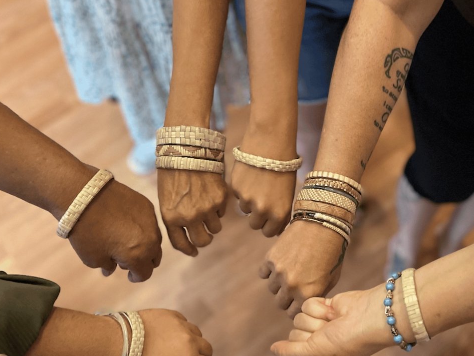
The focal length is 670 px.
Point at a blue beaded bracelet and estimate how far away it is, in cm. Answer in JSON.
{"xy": [392, 315], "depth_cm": 63.3}
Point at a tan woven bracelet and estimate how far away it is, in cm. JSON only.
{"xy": [133, 352], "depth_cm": 66.4}
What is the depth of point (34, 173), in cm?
67.8
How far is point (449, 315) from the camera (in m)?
0.605
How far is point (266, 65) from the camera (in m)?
0.746
